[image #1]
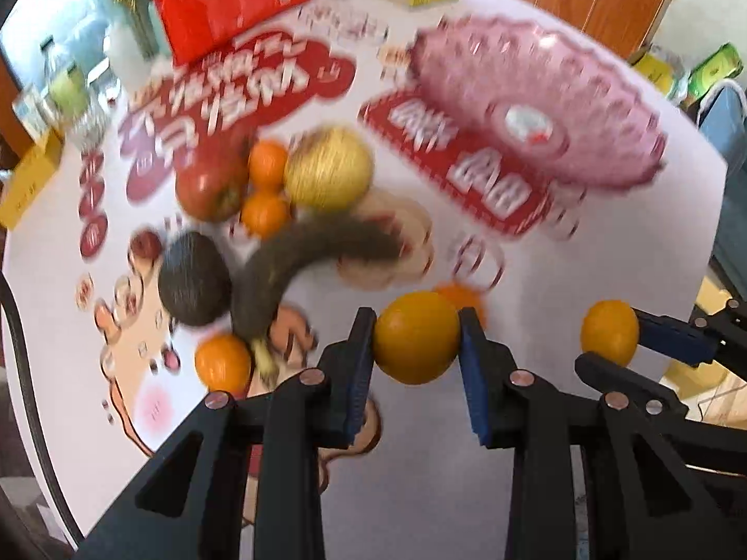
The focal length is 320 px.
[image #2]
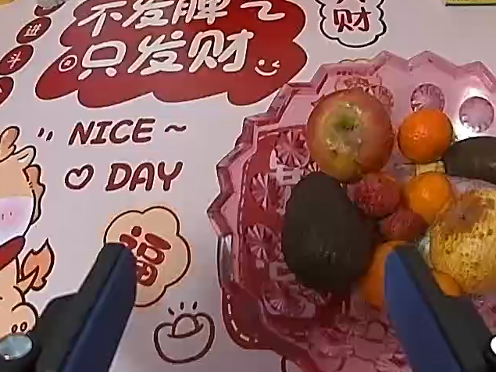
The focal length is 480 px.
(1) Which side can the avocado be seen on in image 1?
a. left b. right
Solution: a
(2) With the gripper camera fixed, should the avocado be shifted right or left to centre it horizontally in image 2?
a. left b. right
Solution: a
